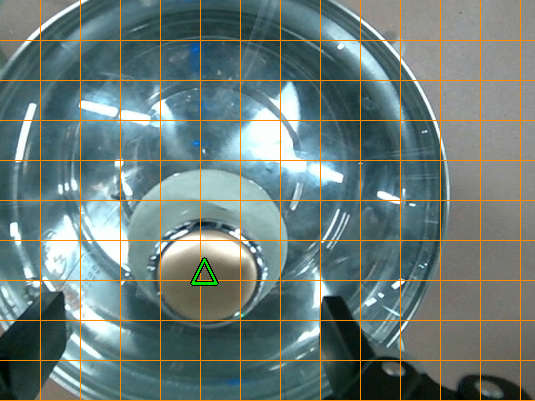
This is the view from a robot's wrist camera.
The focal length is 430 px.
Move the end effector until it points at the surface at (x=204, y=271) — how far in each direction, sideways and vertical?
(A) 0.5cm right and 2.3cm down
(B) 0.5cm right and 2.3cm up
B
